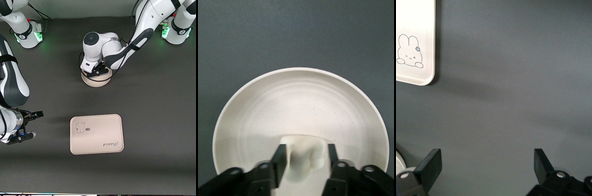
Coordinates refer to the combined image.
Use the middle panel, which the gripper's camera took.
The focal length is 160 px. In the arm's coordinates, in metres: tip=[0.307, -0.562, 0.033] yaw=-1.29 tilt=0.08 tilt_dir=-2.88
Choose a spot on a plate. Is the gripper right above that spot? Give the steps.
Plate: at (247, 118)
Spot straight below the gripper: (308, 153)
Gap right in the picture ≈ -0.072 m
Gap up in the picture ≈ 0.036 m
Picture right, in the arm's axes = (cos(yaw), sin(yaw)) = (cos(-1.29), sin(-1.29)) = (0.277, -0.961)
Picture up, in the arm's axes = (-sin(yaw), cos(yaw)) = (0.961, 0.277)
Move = gap right · picture right + gap up · picture up = -0.072 · (0.277, -0.961) + 0.036 · (0.961, 0.277) = (0.015, 0.079) m
New position = tip + move = (0.307, -0.562) + (0.015, 0.079) = (0.322, -0.483) m
Distance to move = √(0.015² + 0.079²) = 0.080 m
Lined up (within 0.02 m)? 0.080 ≥ 0.02, so no
